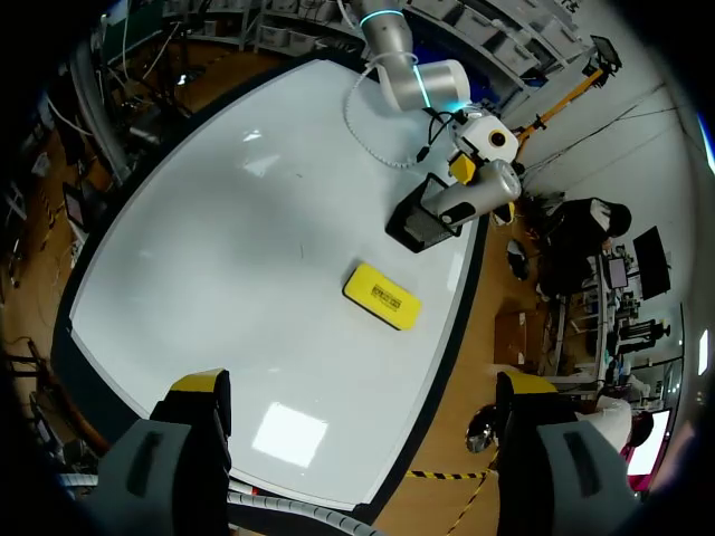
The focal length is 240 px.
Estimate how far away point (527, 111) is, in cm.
131.7
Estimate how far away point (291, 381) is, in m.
0.270
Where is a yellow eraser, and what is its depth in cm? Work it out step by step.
Location: (369, 287)
Endpoints: (351, 276), (416, 319)
Apparent size = sqrt((416 - 351)^2 + (319 - 276)^2) = 78 px
Physical size: about 11.1 cm
Distance = focal length * physical size / apparent size = 240 * 11.1 / 78 = 34.2 cm
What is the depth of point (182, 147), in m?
0.280
